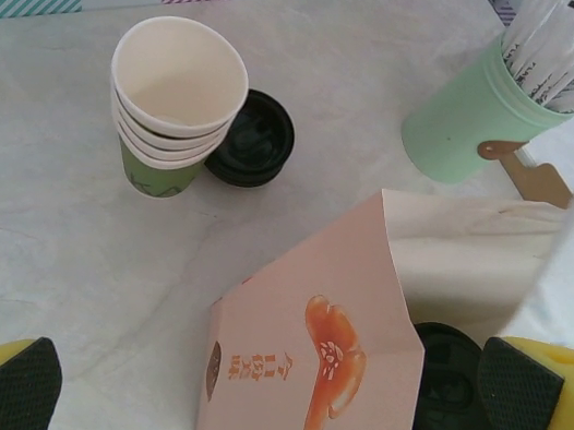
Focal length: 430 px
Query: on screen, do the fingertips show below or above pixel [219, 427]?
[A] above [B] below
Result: [A] above
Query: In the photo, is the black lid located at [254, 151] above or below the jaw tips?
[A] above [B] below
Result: [A] above
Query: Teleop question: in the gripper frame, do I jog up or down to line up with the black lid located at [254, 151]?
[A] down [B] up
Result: [A] down
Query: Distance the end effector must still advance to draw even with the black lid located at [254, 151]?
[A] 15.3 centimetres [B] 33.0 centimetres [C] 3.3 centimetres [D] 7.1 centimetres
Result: [B] 33.0 centimetres
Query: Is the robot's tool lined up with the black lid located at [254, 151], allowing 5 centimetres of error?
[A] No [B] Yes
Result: [A] No
